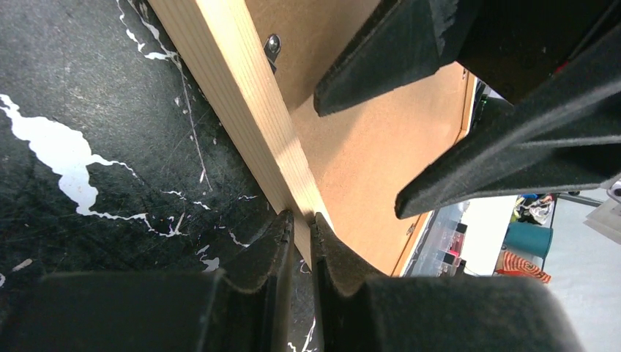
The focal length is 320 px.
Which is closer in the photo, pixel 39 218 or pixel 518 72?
pixel 39 218

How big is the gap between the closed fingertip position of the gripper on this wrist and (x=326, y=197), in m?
0.034

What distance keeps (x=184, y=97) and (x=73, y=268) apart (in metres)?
0.058

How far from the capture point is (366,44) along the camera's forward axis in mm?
111

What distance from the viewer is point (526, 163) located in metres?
0.104

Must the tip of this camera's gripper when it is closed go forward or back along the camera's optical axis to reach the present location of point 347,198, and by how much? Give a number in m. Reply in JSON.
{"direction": "forward", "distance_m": 0.053}

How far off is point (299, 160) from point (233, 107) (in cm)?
3.6

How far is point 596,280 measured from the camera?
2268mm

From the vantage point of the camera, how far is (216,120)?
0.365ft

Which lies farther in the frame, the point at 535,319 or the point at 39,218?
the point at 39,218

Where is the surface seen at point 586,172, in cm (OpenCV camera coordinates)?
(9.8, -0.2, 10.9)

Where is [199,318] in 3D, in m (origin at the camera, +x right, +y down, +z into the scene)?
(-0.011, 0.014, 0.032)

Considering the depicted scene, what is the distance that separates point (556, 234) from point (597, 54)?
10.106 ft

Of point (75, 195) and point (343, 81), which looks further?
point (343, 81)

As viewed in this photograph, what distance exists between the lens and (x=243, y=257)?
9.0 centimetres

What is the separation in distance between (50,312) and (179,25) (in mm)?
75

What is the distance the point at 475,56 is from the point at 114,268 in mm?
167

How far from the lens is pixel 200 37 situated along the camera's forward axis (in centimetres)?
8.2

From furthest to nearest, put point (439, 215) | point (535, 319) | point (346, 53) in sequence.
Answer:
point (439, 215) → point (346, 53) → point (535, 319)

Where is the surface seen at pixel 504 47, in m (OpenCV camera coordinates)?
(0.083, -0.055, 0.131)

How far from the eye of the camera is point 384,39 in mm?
112

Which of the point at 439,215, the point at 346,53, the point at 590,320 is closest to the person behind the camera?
the point at 346,53

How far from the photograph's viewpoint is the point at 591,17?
0.102 metres

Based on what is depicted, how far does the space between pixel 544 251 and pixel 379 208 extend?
2778 mm

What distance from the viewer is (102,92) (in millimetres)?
79

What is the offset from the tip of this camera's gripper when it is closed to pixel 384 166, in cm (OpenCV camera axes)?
(6.3, -2.7, 9.0)

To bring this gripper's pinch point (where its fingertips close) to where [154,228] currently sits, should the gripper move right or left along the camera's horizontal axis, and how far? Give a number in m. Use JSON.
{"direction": "left", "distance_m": 0.047}
